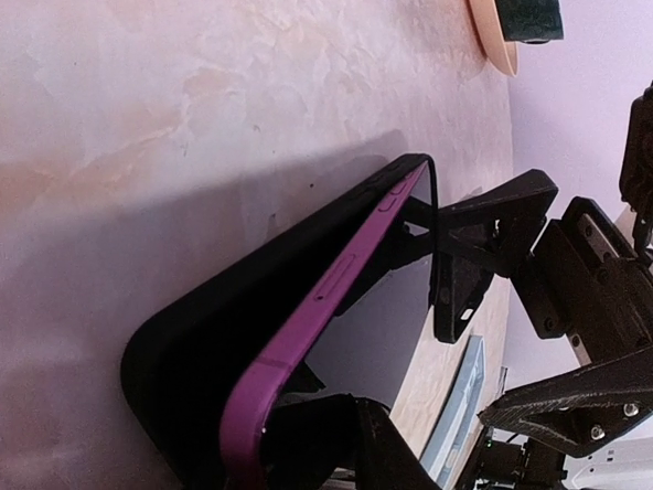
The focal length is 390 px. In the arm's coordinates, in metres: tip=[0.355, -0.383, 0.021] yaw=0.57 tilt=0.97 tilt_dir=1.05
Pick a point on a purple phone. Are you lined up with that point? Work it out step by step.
Purple phone: at (257, 391)
Where the gripper would land if lowered vertically: (305, 418)
Offset right in the image ~ -0.030 m
Offset up in the image ~ 0.027 m
Image right, in the arm's axes = (cos(yaw), sin(yaw)) = (cos(0.57), sin(0.57)) = (0.842, 0.540)
Image up, in the arm's axes = (-sin(yaw), cos(yaw)) = (-0.540, 0.842)
Move = offset right * image right + offset up * image up = -0.030 * (0.842, 0.540) + 0.027 * (-0.540, 0.842) = (-0.040, 0.007) m
New position = tip + move = (0.355, -0.383) + (-0.040, 0.007) = (0.315, -0.376) m
Distance to move = sqrt((-0.040)**2 + 0.007**2) = 0.041 m
Lined up (within 0.02 m)? 0.041 >= 0.02, so no
